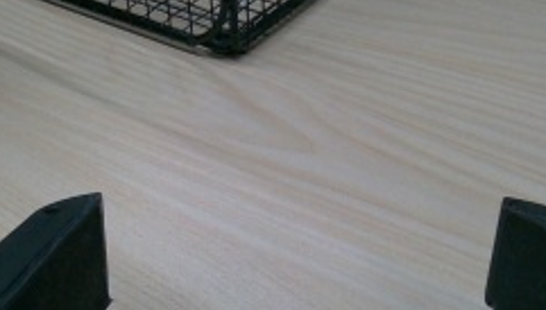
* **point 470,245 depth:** 15.5cm.
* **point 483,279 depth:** 14.6cm.
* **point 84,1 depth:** 26.9cm.
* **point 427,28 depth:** 26.0cm.
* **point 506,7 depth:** 27.8cm.
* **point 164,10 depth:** 26.8cm.
